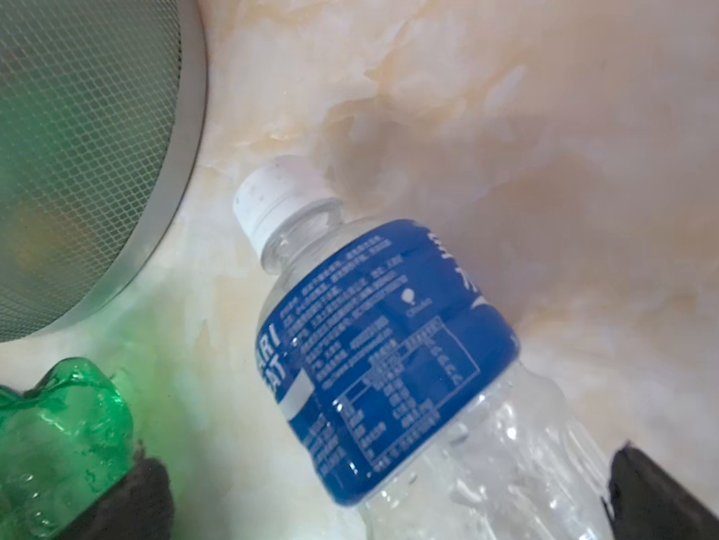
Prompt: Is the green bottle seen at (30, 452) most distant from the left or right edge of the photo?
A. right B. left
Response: A.

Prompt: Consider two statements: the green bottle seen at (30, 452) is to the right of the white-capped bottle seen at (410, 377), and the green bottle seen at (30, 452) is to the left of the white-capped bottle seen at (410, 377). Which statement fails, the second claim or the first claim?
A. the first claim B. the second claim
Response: A.

